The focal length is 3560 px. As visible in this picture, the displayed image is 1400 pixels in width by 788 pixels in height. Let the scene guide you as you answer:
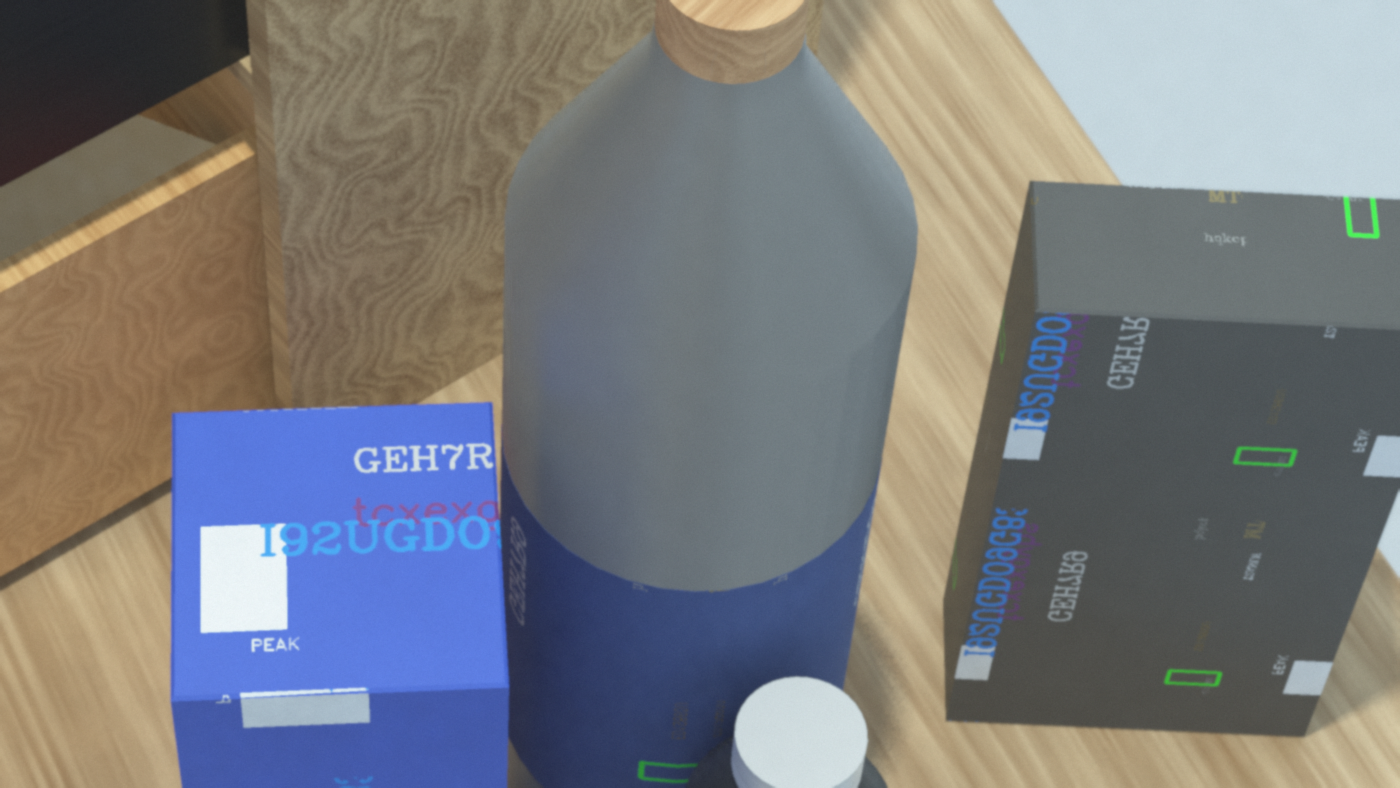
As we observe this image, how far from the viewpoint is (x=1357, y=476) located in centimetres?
85.8

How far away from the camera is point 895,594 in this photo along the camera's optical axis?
980mm

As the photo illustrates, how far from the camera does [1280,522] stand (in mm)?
875

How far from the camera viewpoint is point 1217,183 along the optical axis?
206.6 centimetres

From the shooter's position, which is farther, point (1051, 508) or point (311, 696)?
point (1051, 508)

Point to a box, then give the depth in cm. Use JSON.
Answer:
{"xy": [1177, 459], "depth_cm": 85.4}

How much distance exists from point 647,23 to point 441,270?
0.088 meters

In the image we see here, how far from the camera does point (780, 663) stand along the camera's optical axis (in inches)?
32.72

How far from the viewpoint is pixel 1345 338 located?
2.666ft

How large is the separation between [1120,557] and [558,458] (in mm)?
180

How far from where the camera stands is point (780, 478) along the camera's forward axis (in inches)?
30.05

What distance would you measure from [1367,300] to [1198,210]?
0.044 m

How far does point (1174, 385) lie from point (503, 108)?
8.04 inches

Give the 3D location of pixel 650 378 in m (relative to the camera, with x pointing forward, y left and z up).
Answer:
(0.731, 0.010, 0.003)

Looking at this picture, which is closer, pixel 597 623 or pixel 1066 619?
pixel 597 623

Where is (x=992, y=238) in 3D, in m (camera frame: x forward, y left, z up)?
(1.054, -0.087, 0.046)

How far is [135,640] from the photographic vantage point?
95.8cm

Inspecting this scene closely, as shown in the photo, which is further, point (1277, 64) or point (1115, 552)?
point (1277, 64)
